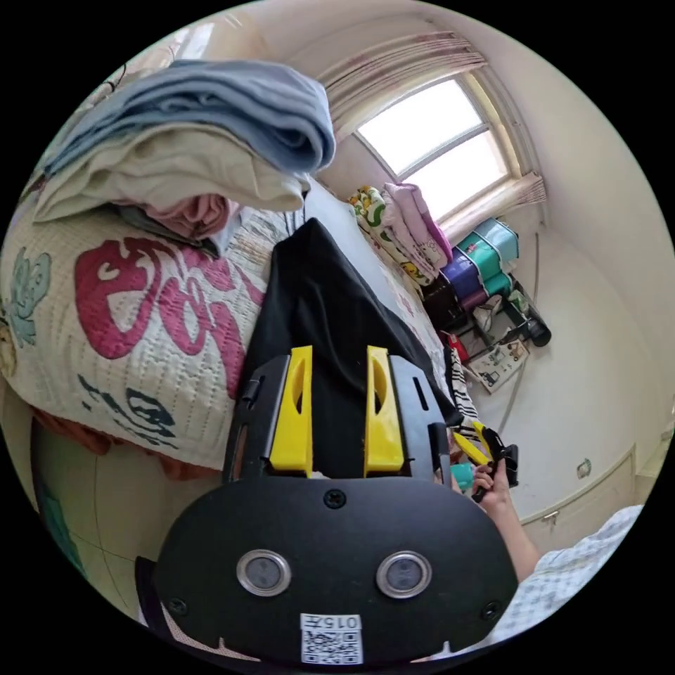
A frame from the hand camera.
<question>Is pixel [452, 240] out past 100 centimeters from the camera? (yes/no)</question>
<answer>Yes.</answer>
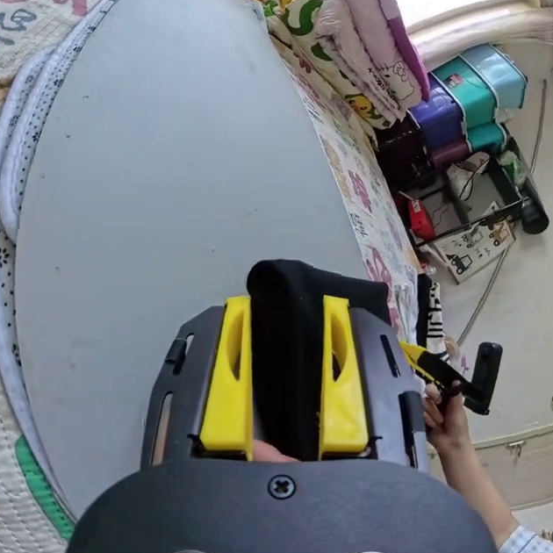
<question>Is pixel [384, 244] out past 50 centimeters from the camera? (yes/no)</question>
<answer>Yes.</answer>
